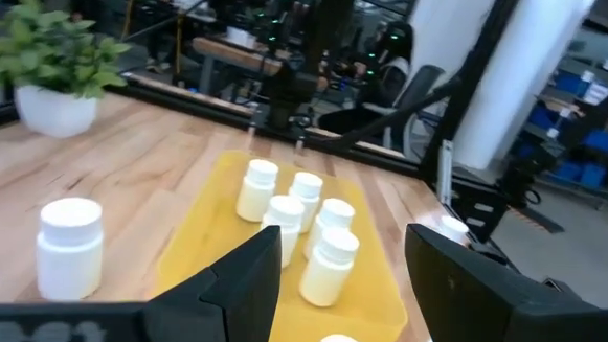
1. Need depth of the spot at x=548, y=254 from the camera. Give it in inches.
Relative to the camera, the spot at x=548, y=254 sits at a depth of 110.6 inches.
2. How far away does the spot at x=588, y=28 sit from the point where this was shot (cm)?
The spot at x=588, y=28 lies at roughly 372.4 centimeters from the camera.
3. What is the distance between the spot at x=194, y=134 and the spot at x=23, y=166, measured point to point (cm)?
Between the spot at x=194, y=134 and the spot at x=23, y=166, the distance is 27.6 centimeters.
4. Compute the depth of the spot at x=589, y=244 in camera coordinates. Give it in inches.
Looking through the camera, the spot at x=589, y=244 is about 131.3 inches away.
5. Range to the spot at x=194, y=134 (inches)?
Along the camera's viewing axis, the spot at x=194, y=134 is 25.0 inches out.
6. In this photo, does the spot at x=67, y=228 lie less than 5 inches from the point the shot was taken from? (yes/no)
No
